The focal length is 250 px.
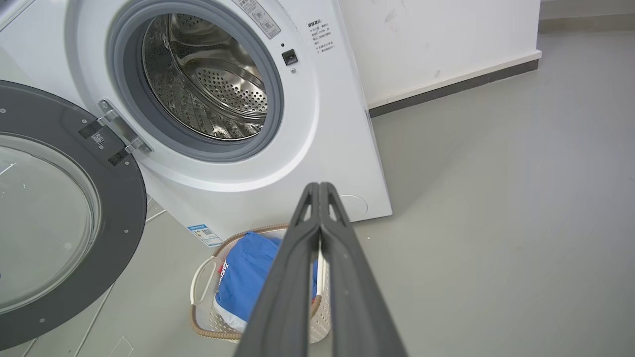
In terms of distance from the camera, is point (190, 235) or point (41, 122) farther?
point (190, 235)

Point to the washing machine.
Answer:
(317,163)

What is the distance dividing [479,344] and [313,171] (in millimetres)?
463

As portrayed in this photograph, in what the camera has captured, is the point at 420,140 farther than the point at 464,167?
Yes

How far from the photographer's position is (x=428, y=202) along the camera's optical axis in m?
0.695

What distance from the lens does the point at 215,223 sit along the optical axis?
0.736 m

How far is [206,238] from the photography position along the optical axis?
79.5cm

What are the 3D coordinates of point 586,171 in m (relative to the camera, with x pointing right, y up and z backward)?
(0.683, 0.010, -0.581)

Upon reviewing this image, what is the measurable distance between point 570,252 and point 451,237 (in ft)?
0.737

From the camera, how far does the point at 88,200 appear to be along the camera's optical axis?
479 mm

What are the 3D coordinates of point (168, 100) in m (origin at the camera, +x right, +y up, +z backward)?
(-0.443, 0.227, -0.731)

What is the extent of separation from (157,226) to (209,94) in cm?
68.2

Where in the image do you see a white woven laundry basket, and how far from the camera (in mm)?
[198, 282], 557 mm

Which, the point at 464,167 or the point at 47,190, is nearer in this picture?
the point at 47,190

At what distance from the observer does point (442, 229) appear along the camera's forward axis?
0.620 m

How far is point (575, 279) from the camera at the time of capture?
43.9 cm

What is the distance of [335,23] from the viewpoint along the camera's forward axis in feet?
1.217

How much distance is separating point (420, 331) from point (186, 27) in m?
1.015

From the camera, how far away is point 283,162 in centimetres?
57.9
